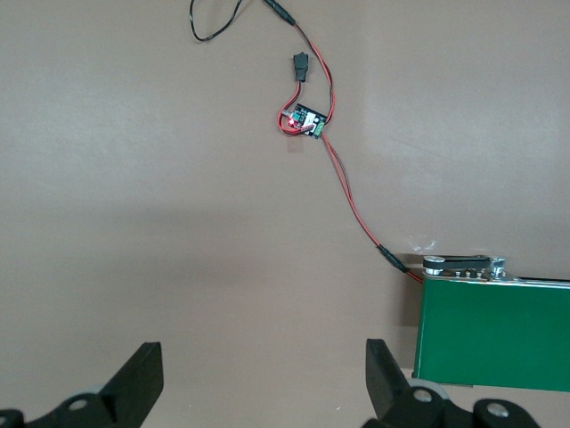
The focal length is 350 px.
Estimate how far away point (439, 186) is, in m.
0.51
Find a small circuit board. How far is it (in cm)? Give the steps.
Location: (304, 116)
Opposite edges: (291, 113), (321, 128)
Apparent size = sqrt((321 - 291)^2 + (128 - 113)^2) = 34 px
True size ≈ 4.9 cm
Depth = focal length * true size / apparent size = 350 * 4.9 / 34 = 50.4 cm
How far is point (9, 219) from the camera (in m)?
0.56
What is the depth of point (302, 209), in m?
0.53
